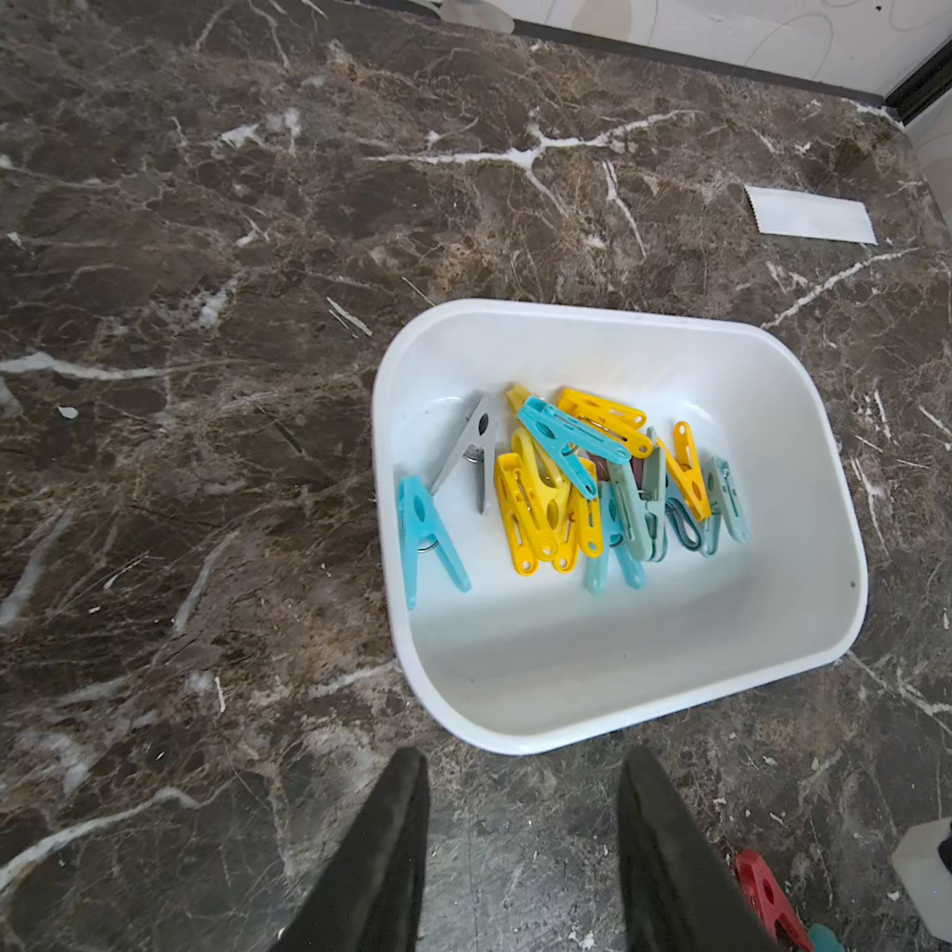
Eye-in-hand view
Which direction, left or right, aligns the end effector with the red clothespin at 759,884? Tell me briefly.
Easy: right.
Is the red clothespin at 759,884 beyond where the jaws end up after a 57 millimetres advance along their pointing direction? Write 1 for yes and 0 for no.
1
Left or right: which way must the jaws travel to line up with the teal clothespin at 420,520? Tell me briefly.
Confirmed: left.
Need depth of the white storage box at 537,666 from the camera. Measure in mm. Tell me briefly.
About 255 millimetres from the camera.
What is the depth value of the teal clothespin at 420,520 in mm? Answer in a sentence.
I'd say 238 millimetres.
Is the pointing axis of your fingers within 42 millimetres of the white storage box? Write 1 for yes and 0 for no.
0
Based on the wrist camera, what up or down move of the end effector aligns it with the red clothespin at 759,884 in mm? Tell me briefly.
202 millimetres down in the tool frame.
